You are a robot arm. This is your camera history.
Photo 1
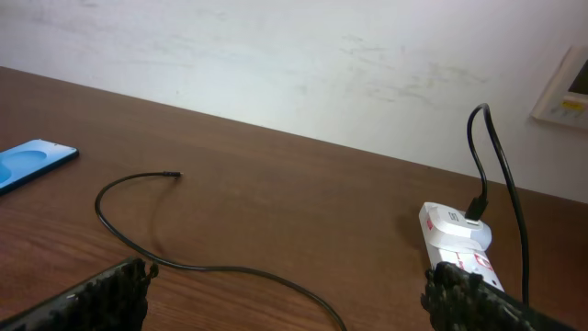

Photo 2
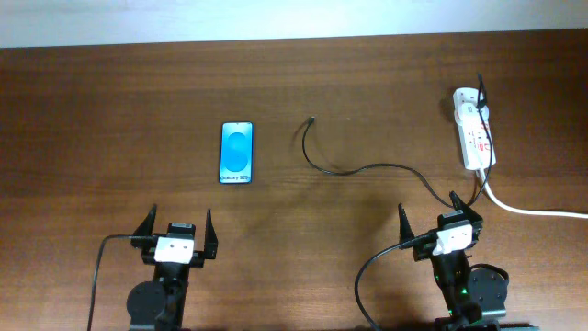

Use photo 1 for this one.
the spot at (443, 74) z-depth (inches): 21.0
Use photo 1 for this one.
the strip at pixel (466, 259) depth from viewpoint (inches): 13.2
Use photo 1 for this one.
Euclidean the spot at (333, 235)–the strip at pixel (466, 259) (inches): 6.0
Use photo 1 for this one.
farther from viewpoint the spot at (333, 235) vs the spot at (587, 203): spot at (587, 203)
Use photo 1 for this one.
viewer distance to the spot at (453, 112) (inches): 22.0
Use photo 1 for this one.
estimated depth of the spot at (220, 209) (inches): 15.1
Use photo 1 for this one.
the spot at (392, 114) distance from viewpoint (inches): 22.8
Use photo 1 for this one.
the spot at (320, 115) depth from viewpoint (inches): 24.0
